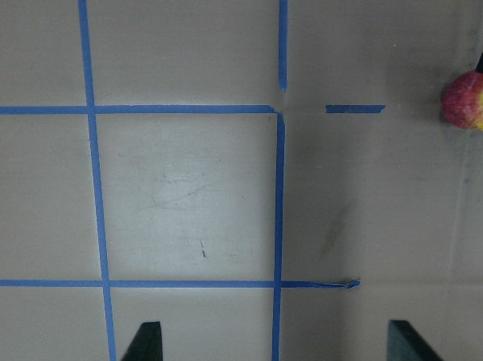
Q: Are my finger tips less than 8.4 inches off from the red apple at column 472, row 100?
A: Nope
